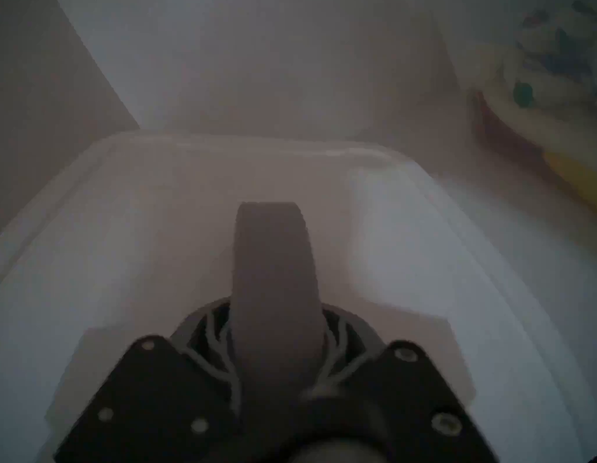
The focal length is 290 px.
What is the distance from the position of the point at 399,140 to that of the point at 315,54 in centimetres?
19.1

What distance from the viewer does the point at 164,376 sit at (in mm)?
67

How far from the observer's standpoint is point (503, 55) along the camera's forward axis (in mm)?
233

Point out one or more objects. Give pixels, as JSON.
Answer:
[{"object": "lid", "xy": [411, 246]}]

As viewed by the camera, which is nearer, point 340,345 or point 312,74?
point 340,345

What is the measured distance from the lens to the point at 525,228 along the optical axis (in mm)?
211

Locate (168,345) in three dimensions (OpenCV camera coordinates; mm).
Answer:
(-38, 34, 79)

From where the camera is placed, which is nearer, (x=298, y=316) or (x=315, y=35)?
(x=298, y=316)

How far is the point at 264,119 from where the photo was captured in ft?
1.518

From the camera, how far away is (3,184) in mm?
167

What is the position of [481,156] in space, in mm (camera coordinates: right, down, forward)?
(208, -82, 306)

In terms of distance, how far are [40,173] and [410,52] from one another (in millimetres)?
547

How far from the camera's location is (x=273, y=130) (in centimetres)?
47.6

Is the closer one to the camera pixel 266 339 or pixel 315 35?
pixel 266 339

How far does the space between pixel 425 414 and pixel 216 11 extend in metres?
0.492

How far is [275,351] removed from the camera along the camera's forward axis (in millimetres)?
90

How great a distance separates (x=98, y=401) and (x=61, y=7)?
21.11 inches

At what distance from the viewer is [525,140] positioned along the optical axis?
9.84 inches
